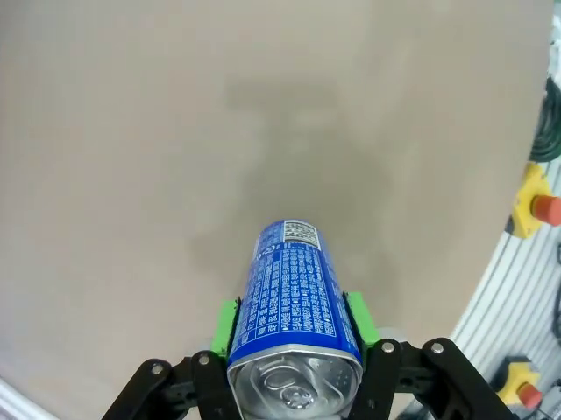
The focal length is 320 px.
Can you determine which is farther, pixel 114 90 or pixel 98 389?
pixel 98 389

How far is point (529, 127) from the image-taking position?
0.755 feet

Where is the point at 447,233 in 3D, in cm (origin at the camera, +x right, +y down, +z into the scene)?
(13.8, 0.6, 24.8)

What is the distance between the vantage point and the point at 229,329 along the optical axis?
12.2 cm

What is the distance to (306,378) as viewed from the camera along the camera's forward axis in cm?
9.8

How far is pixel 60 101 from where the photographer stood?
0.21m

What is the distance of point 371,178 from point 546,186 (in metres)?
0.29

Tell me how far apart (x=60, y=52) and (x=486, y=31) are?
38.7 cm

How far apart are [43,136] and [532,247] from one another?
2.123ft

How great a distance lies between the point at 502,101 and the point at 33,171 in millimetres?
431

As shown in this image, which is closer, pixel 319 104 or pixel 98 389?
pixel 319 104

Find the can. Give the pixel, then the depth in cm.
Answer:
(294, 297), 11.8 cm

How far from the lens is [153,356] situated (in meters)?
0.26

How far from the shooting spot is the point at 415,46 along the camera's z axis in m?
0.21

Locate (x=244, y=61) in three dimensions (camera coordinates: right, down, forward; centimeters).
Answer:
(-3.2, -12.3, 21.4)

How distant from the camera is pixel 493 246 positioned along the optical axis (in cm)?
25.4

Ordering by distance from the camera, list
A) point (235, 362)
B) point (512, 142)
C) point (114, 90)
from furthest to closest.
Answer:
point (512, 142) → point (114, 90) → point (235, 362)

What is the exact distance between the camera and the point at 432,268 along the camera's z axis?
0.832 ft
